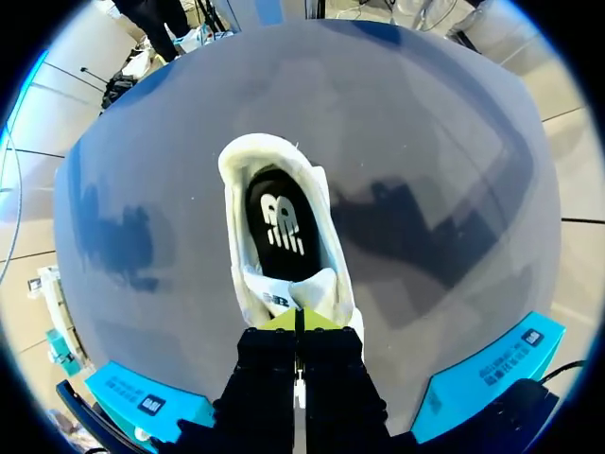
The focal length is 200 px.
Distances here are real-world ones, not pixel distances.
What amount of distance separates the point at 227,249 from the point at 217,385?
245mm

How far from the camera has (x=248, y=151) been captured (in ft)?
0.355

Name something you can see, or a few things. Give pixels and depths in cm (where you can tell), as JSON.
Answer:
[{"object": "tongue", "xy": [283, 296]}, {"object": "seated black insole", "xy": [281, 222], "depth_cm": 17.9}]

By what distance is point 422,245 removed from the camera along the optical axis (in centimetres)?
21.2

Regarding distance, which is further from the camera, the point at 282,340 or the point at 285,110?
the point at 285,110

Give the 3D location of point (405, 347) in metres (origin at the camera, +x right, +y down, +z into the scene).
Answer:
(0.147, 0.164, 0.220)

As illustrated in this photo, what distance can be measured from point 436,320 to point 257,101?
0.384 metres

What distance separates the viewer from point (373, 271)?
218mm

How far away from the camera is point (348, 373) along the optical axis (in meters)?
0.061

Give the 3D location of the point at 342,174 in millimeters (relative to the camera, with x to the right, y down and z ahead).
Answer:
(47, -64, 215)

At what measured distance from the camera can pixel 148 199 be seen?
0.232 meters

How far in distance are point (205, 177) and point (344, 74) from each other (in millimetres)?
231

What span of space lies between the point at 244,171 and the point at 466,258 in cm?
29.3

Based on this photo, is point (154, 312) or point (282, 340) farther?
point (154, 312)

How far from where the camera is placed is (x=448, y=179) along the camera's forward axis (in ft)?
0.673

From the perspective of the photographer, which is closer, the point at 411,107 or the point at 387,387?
the point at 411,107

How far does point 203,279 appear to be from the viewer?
231 mm

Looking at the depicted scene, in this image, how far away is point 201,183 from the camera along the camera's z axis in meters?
0.225
